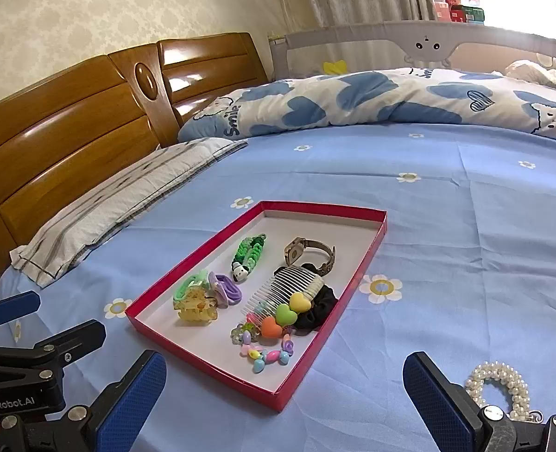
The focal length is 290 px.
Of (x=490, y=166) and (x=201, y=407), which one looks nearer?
(x=201, y=407)

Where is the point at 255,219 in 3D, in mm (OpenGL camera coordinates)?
(-37, 10, -467)

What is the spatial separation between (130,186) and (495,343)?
788 millimetres

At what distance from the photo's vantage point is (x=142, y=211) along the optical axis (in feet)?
2.15

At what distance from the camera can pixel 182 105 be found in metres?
1.22

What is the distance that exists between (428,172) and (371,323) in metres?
0.39

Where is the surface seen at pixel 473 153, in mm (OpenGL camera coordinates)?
(460, 192, -554)

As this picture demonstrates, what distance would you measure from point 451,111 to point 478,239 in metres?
0.62

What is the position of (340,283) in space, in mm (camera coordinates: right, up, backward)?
(68, -61, -300)

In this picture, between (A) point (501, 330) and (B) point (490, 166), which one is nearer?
(A) point (501, 330)

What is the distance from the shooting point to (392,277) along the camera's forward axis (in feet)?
0.95

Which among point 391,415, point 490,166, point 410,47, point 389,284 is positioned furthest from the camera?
point 410,47

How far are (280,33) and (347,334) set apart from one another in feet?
6.35

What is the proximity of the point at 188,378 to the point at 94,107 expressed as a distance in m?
1.10

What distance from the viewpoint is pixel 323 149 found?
73.2 cm

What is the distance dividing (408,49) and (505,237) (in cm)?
144.9

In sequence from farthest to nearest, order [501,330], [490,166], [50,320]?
[490,166] → [50,320] → [501,330]

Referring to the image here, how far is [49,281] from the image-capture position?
0.45 m

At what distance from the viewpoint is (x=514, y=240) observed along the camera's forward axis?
283 millimetres

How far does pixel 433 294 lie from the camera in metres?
0.25

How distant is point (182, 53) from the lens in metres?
1.20

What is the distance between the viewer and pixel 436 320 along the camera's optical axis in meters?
0.22

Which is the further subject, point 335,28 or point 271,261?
point 335,28
